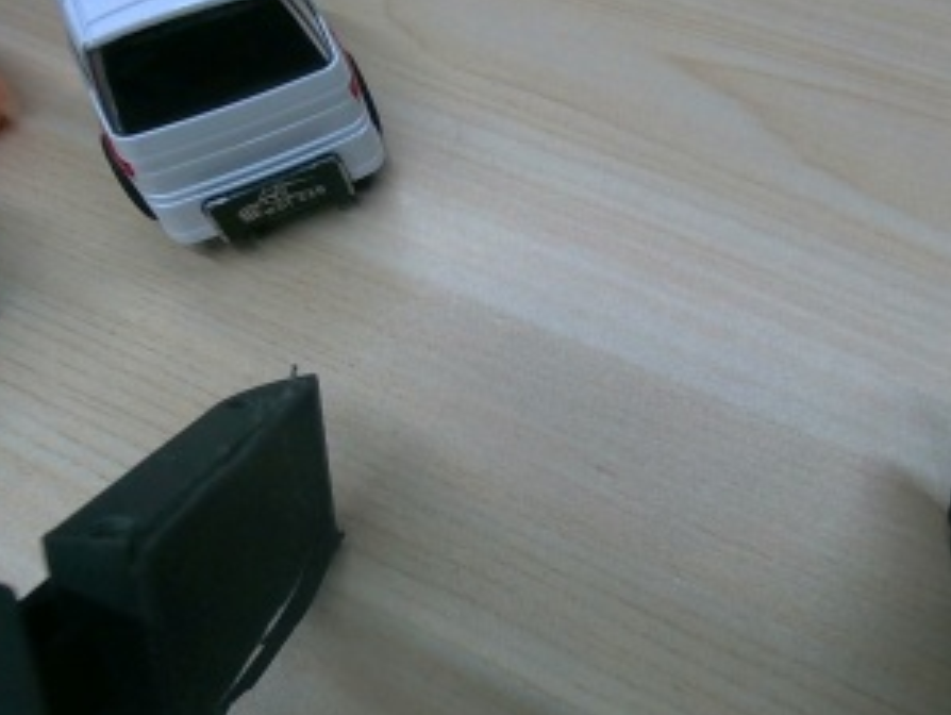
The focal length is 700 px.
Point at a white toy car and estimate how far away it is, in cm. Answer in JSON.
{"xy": [224, 81], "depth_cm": 10.3}
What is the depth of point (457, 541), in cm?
9.7
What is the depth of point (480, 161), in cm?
13.0
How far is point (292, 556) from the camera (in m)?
0.07
